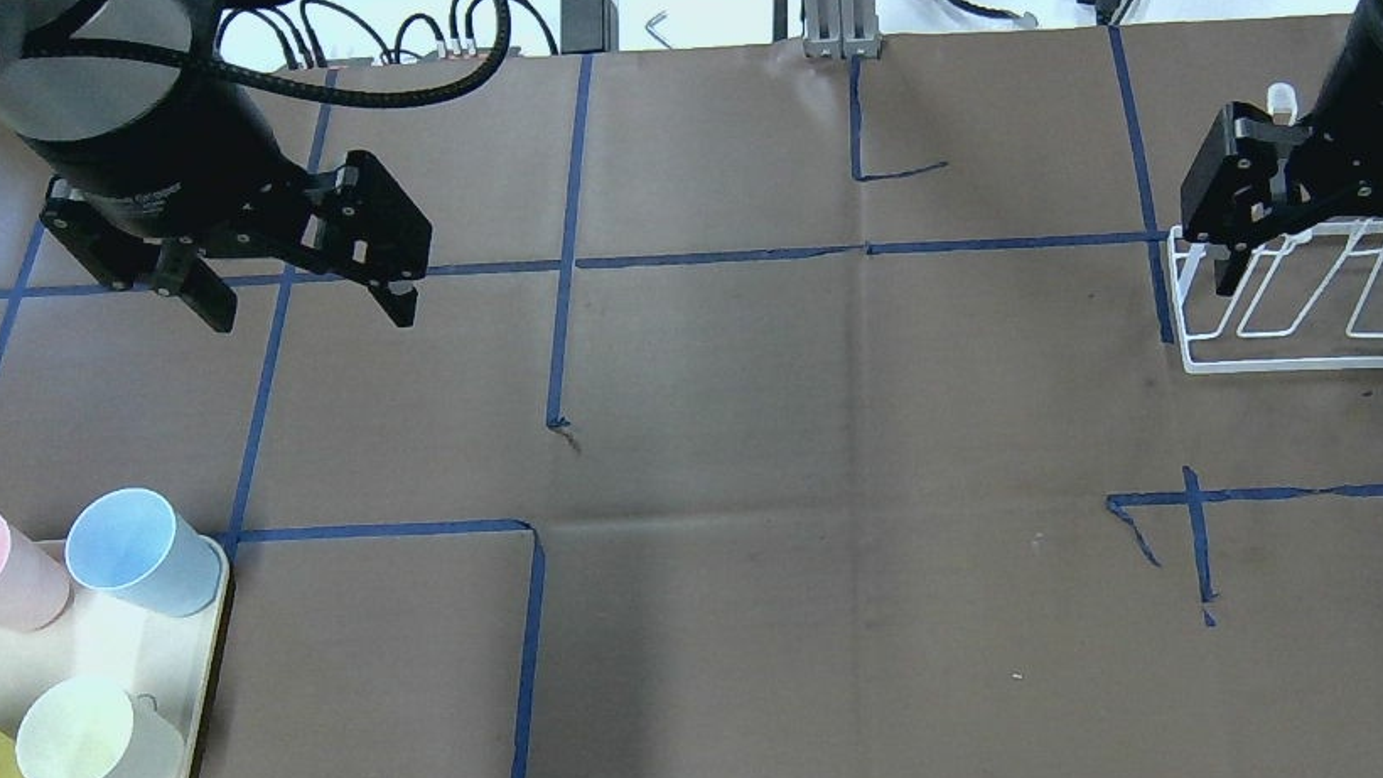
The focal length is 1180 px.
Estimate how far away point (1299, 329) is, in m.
0.923
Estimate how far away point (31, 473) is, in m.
0.940
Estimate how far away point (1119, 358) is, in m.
0.928
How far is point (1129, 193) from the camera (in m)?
0.992
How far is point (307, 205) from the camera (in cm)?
49.2
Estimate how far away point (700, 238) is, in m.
0.995
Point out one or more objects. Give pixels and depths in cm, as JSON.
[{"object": "white plastic cup", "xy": [80, 734], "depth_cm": 80.0}, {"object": "white wire cup rack", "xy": [1331, 297], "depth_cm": 93.7}, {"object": "aluminium frame post", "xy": [839, 17], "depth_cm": 102.9}]
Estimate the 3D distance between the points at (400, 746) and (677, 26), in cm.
78.5
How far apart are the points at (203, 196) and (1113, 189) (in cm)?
73.8
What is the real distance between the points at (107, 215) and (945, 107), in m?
0.743
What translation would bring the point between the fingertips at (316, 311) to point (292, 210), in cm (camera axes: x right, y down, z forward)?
3.1, -2.5, -9.2
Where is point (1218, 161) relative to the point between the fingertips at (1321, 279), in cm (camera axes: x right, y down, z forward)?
-7.4, -3.2, -7.7
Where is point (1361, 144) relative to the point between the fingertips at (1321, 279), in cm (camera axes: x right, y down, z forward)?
-3.6, -2.4, -12.3
